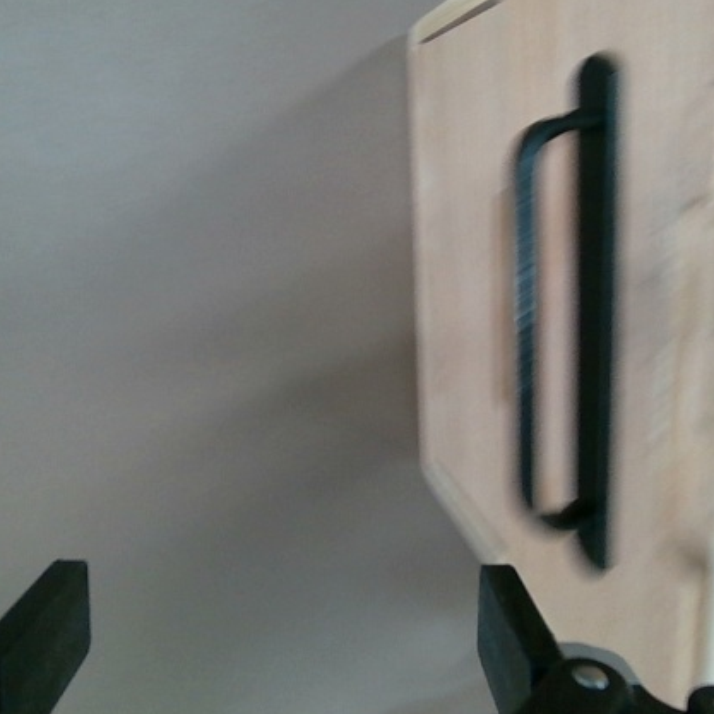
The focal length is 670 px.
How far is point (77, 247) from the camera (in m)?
0.45
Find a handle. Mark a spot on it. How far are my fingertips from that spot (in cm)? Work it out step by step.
Where the fingertips would meet: at (279, 540), depth ≈ 16.3 cm
Handle: at (584, 516), depth ≈ 25.1 cm
Ahead = object depth − fingertip depth = 25.1 − 16.3 = 8.8 cm
Right of the fingertips ≈ 10.9 cm
Down from the fingertips ≈ 1.9 cm
Straight-line distance = √(ahead² + right² + down²) = √(8.8² + 10.9² + 1.9²) = 14.1 cm
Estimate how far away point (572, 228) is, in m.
0.25
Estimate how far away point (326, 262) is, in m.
0.48
